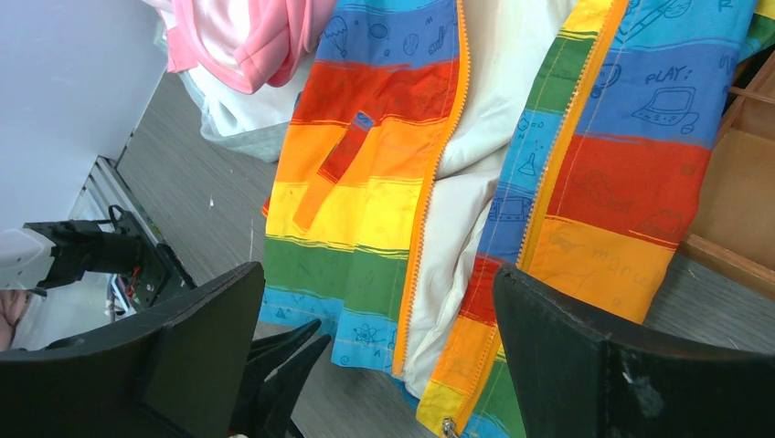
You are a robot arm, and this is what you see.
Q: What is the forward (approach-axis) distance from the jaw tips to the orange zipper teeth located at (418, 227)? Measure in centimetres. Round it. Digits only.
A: 10
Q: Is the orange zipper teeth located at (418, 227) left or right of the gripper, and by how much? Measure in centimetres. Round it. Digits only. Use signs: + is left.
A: -3
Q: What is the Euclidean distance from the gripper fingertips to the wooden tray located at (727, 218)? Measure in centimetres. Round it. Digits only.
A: 25
